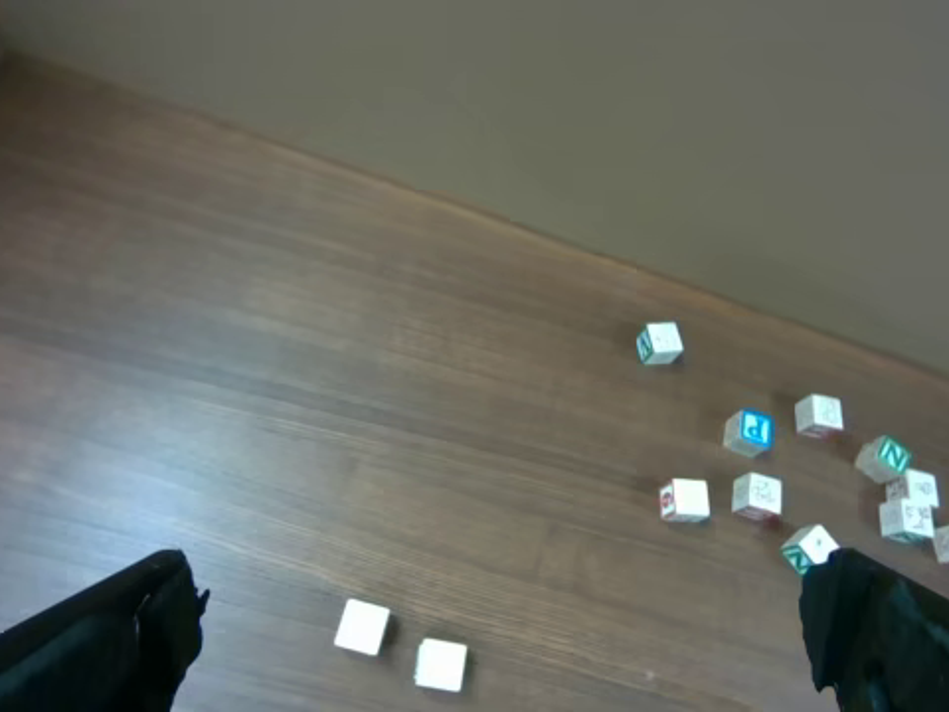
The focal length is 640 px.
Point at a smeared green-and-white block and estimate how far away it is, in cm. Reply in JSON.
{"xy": [811, 544], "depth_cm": 53.2}
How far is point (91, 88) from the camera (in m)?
0.634
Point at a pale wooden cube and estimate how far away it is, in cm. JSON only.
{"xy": [758, 487], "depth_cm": 54.5}
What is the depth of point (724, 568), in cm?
53.7
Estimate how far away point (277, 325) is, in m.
0.557
